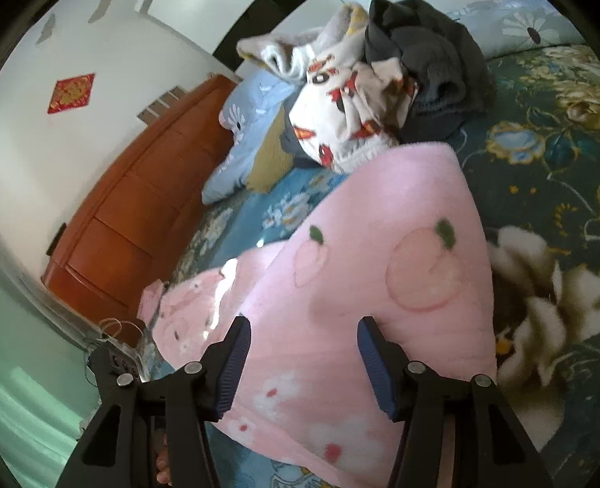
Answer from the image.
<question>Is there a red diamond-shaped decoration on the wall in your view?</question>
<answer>Yes, a red diamond-shaped decoration is on the white wall at the upper left.</answer>
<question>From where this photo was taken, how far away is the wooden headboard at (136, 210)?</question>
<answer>approx. 932mm</answer>
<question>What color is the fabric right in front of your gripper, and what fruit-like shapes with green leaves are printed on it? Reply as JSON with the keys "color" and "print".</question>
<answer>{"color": "pink", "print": "peaches"}</answer>
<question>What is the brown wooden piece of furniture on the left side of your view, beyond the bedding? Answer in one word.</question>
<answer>Headboard</answer>
